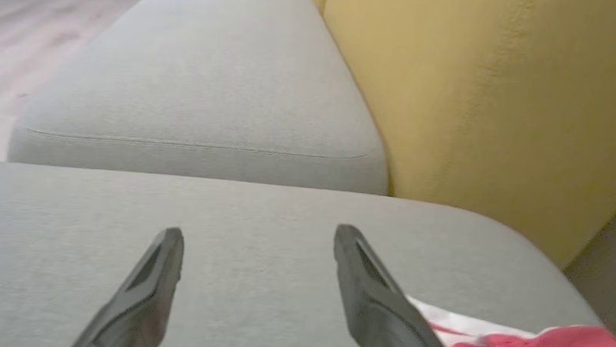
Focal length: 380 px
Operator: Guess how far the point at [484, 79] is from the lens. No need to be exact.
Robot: 468 millimeters or so.
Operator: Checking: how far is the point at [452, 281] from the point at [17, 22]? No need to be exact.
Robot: Straight line: 2337 millimeters.
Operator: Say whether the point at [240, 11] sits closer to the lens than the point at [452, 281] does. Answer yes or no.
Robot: no
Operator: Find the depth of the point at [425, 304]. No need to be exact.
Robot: It's 289 millimeters away.
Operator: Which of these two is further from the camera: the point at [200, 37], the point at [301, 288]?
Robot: Looks like the point at [200, 37].
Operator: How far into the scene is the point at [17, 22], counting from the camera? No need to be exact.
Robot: Roughly 1786 millimeters.
